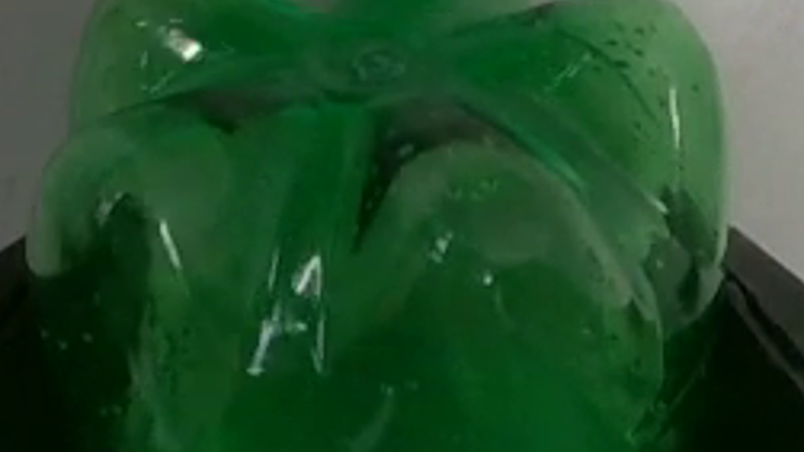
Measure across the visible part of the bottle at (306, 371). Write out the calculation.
True size ≈ 5.4 cm
Opposite edges: (56, 371), (696, 371)
Size in the image = 696 - 56 = 640 px
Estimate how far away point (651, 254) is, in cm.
10.4
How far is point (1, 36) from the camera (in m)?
0.15
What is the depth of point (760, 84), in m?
0.16
